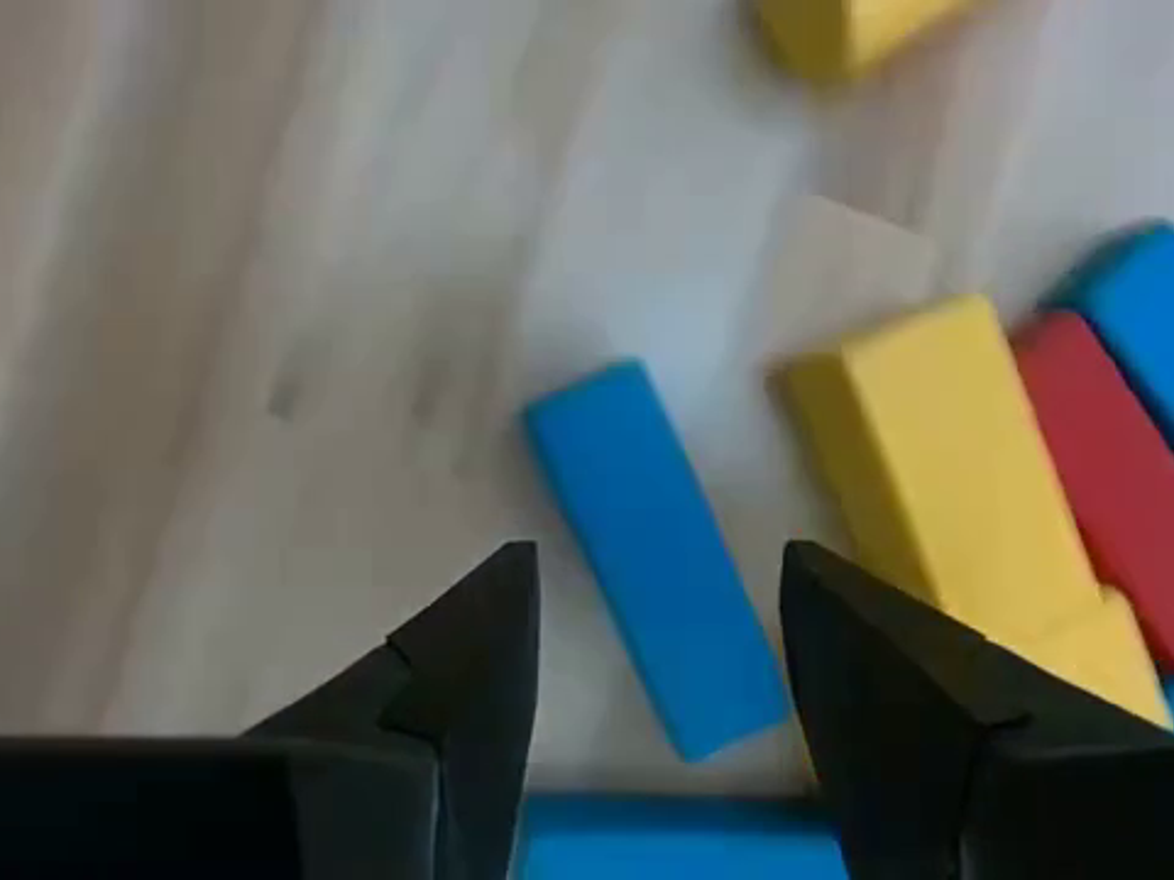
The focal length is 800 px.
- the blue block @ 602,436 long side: 7.6 cm
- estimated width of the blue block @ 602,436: 2.5 cm
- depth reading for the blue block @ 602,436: 15.2 cm
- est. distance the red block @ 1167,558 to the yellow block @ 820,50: 12.7 cm
